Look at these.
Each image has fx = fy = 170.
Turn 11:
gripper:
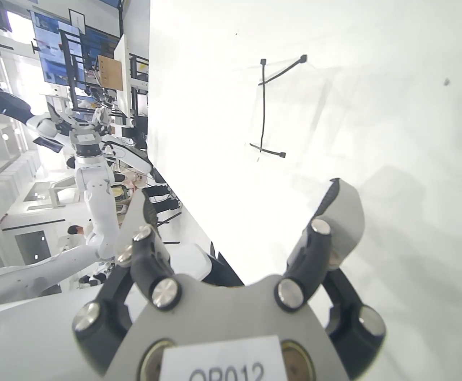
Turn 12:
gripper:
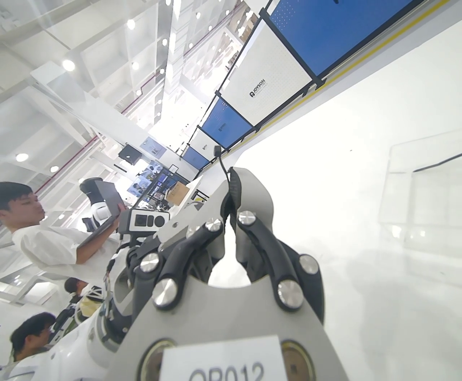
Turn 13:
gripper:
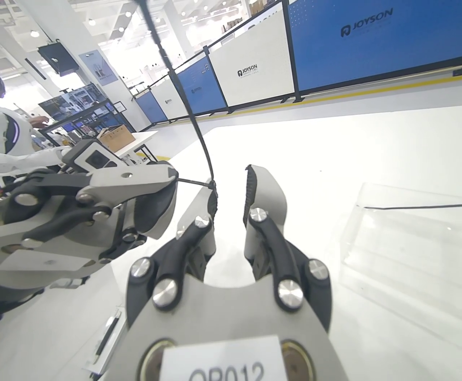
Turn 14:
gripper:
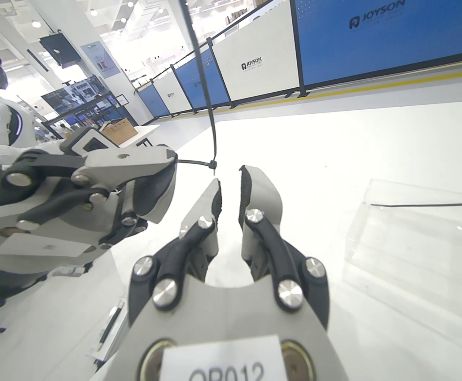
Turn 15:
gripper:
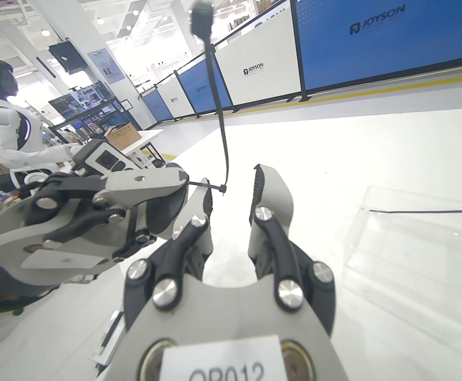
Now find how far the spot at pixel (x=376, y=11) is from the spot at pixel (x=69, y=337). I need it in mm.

3408 mm

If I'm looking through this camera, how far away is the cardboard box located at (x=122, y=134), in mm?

1421 mm

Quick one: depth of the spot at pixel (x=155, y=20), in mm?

4253 mm

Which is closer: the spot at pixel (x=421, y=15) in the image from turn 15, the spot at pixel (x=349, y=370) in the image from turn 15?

the spot at pixel (x=349, y=370) in the image from turn 15

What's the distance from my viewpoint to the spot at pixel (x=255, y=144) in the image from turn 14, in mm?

447 mm

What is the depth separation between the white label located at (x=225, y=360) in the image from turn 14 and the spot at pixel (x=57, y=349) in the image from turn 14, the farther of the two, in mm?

940 mm

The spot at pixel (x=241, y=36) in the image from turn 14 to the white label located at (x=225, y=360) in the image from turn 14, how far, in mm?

2961 mm

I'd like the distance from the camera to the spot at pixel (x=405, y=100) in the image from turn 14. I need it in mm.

1340 mm

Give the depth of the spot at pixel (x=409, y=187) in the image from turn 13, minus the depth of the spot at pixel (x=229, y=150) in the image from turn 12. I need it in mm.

-3807 mm

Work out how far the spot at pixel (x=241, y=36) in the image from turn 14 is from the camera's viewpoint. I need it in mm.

2196 mm

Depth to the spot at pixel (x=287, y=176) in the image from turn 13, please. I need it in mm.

325 mm

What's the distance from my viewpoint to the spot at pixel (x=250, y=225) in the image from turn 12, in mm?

84 mm

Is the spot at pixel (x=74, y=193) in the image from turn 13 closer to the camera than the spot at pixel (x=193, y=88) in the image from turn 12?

yes

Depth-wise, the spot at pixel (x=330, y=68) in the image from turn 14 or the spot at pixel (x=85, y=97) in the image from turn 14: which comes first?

the spot at pixel (x=330, y=68) in the image from turn 14

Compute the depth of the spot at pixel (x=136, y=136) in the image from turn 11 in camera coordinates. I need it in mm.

2639 mm

